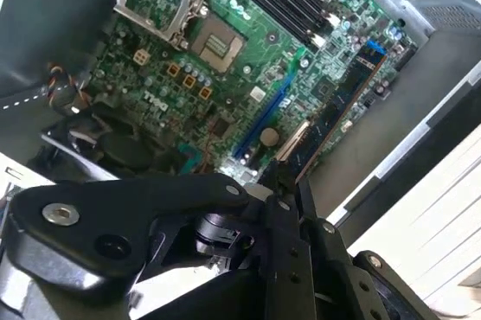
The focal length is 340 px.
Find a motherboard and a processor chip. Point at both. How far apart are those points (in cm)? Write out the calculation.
Motherboard: at (231, 77), depth ≈ 34.3 cm
Processor chip: at (218, 44), depth ≈ 32.8 cm
Gap in the image plane ≈ 2.9 cm
Depth gap = 34.3 - 32.8 = 1.5 cm
Distance = √(gap in the image plane² + depth gap²) = √(2.9² + 1.5²) = 3.3 cm
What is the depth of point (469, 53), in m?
0.25
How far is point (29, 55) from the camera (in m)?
0.24
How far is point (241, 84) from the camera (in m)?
0.35
